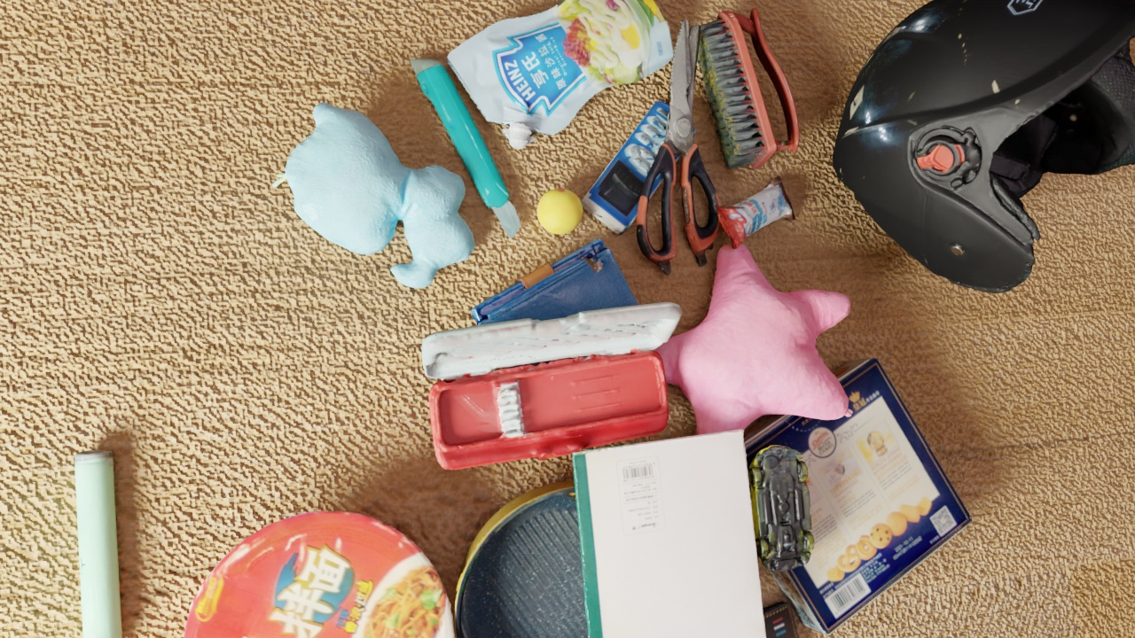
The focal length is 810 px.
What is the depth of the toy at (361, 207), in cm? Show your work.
Edges: (296, 146), (468, 256)
Actual size ≈ 17.1 cm
Size in pixels = √((468 - 296)² + (256 - 146)²) = 204 px
Distance from the camera = focal length × actual size / size in pixels = 810 × 17.1 / 204 = 67.9 cm
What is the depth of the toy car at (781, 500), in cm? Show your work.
Edges: (774, 444), (787, 570)
Actual size ≈ 10.7 cm
Size in pixels = √((787 - 774)² + (570 - 444)²) = 127 px
Distance from the camera = focal length × actual size / size in pixels = 810 × 10.7 / 127 = 68.2 cm
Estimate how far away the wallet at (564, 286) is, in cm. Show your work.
Edges: (471, 313), (629, 285)
Actual size ≈ 13.9 cm
Size in pixels = √((629 - 471)² + (313 - 285)²) = 160 px
Distance from the camera = focal length × actual size / size in pixels = 810 × 13.9 / 160 = 70.4 cm
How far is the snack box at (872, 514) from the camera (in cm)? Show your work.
Edges: (777, 417), (890, 586)
Actual size ≈ 18.4 cm
Size in pixels = √((890 - 777)² + (586 - 417)²) = 203 px
Distance from the camera = focal length × actual size / size in pixels = 810 × 18.4 / 203 = 73.4 cm
